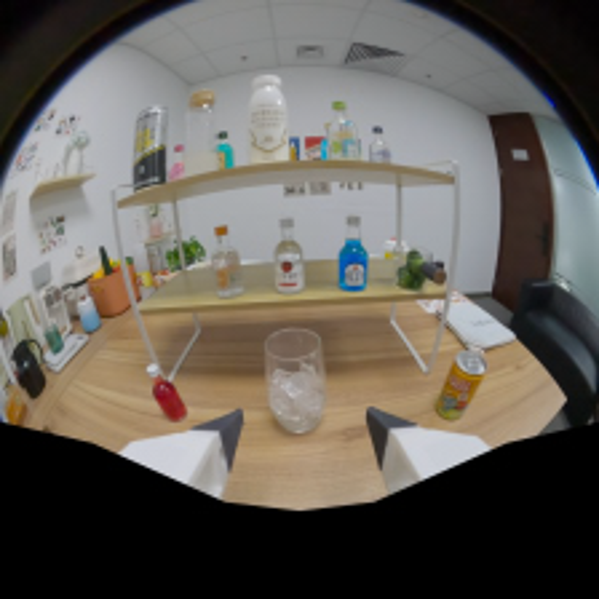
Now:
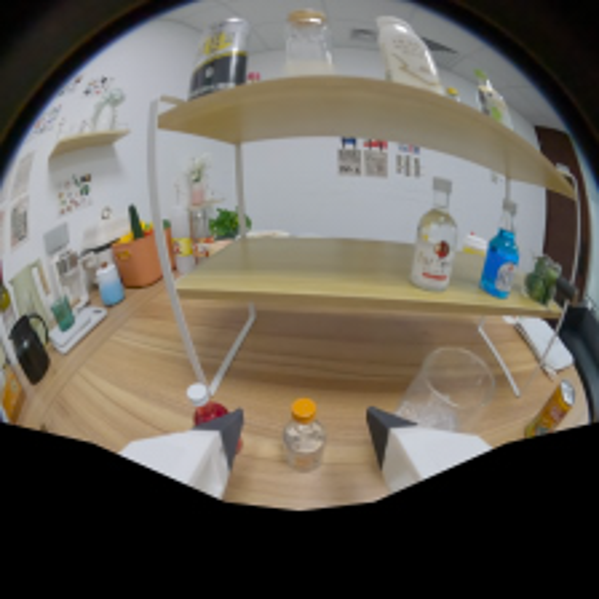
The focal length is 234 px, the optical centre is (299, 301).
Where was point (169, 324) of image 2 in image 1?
[138, 342]
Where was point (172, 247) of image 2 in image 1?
[135, 280]
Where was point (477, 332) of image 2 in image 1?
[389, 324]
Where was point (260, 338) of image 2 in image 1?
[204, 345]
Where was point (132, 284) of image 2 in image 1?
[106, 314]
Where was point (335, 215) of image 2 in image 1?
hidden
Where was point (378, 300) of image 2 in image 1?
[249, 304]
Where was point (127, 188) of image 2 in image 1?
[95, 228]
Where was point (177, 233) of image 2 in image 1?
[139, 268]
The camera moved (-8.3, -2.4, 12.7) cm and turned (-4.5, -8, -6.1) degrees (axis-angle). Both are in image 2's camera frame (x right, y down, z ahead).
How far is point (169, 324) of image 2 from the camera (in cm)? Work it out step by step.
In image 1: (138, 342)
Lens distortion: too large to triangulate
Depth ≈ 42.9 cm
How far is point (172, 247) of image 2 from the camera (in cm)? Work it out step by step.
In image 1: (135, 280)
Lens distortion: too large to triangulate
Depth ≈ 66.7 cm
